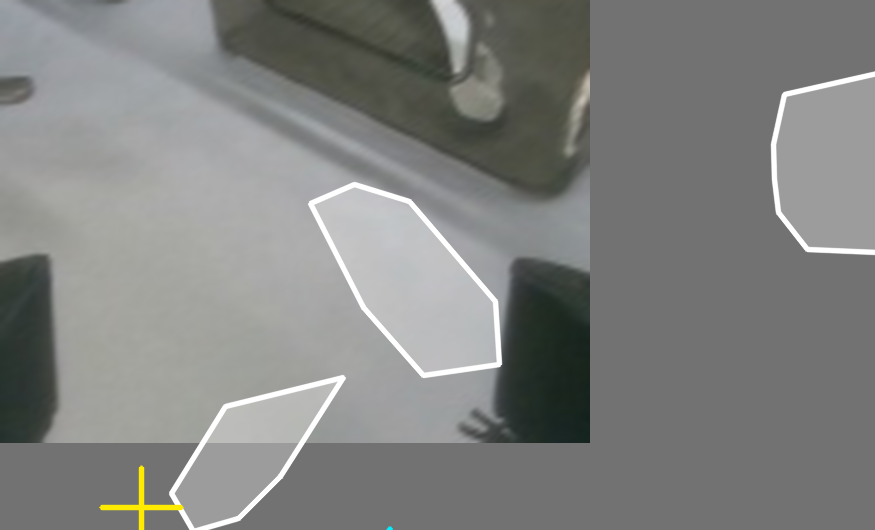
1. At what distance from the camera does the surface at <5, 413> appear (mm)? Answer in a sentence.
Measured from the camera, the surface at <5, 413> is 73 mm away.
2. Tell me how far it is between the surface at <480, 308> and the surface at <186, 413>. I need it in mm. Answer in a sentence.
Taking depth into account, the surface at <480, 308> and the surface at <186, 413> are 88 mm apart.
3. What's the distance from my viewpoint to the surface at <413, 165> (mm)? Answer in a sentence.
The scene depth at the surface at <413, 165> is 264 mm.
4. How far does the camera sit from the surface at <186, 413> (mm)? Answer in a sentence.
From the viewpoint of this photo, the surface at <186, 413> is 203 mm away.
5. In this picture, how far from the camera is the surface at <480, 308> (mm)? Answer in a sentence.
The z-distance from the camera to the surface at <480, 308> is 223 mm.
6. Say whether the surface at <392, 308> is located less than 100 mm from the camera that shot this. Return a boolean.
false
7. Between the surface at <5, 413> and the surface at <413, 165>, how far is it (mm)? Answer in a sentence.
Going straight from the surface at <413, 165> to the surface at <5, 413> covers 206 mm.
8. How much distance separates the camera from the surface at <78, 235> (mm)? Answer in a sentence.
Relative to the camera, the surface at <78, 235> sits at a depth of 249 mm.
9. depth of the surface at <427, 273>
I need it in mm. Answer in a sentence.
The surface at <427, 273> has a depth from the camera of 232 mm.
